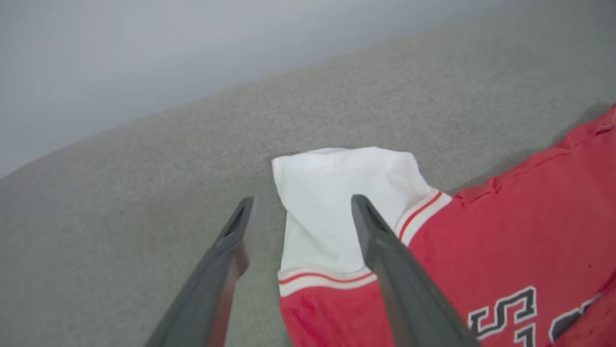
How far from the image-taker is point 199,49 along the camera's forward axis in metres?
0.339

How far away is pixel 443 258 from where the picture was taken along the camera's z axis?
202 mm

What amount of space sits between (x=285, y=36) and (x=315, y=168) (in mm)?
253

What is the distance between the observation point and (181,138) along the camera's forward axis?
0.255 metres

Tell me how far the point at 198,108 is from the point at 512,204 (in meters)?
0.342

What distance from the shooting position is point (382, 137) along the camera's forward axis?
0.821ft

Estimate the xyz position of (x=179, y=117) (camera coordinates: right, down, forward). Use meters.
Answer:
(-0.146, -0.056, 0.267)

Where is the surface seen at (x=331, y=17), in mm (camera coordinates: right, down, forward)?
(39, -232, 365)

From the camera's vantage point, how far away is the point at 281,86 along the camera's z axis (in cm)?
28.2

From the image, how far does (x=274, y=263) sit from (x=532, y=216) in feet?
0.801

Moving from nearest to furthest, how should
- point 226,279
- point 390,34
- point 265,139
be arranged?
point 226,279 < point 265,139 < point 390,34

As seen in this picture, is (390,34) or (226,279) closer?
(226,279)

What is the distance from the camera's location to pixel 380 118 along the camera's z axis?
0.854ft

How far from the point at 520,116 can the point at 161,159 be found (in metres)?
0.406

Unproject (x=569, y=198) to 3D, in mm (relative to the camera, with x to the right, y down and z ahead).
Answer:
(258, 32, 217)

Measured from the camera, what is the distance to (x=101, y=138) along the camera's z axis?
0.851 ft

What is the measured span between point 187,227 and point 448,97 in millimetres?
316

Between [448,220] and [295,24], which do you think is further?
[295,24]

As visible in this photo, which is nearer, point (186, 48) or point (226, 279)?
point (226, 279)

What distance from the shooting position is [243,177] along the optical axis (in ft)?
0.777

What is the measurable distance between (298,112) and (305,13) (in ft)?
0.598

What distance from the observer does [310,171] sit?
22.6 cm

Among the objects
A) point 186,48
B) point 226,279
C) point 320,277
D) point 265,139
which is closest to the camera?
point 226,279
